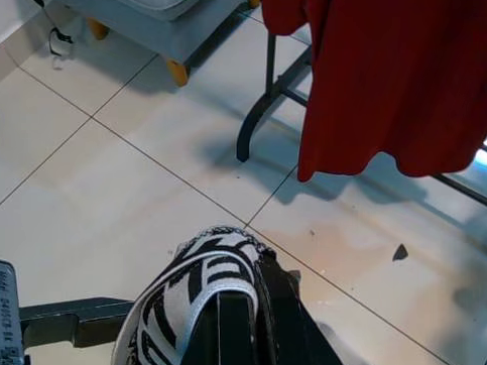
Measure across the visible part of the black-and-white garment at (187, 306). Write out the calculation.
Real size ~ 4.5 cm
Edge pixels: (137, 353), (258, 241)
Size in the image = sqrt((258 - 137)**2 + (353 - 241)**2) = 165 px
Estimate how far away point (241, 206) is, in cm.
93.6
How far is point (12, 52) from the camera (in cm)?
113.8
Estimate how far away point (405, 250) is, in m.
0.84
